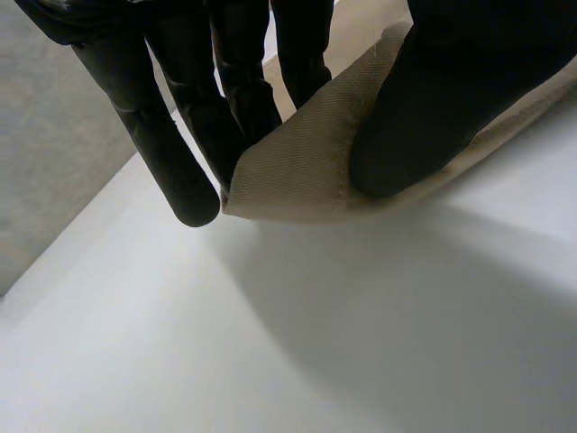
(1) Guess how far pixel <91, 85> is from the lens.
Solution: 18.1 in.
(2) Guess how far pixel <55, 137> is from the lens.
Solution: 18.0 in.
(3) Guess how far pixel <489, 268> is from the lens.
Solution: 4.3 in.
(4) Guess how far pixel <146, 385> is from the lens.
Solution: 6.9 in.
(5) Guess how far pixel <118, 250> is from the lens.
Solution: 12.4 in.
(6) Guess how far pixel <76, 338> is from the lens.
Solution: 10.2 in.
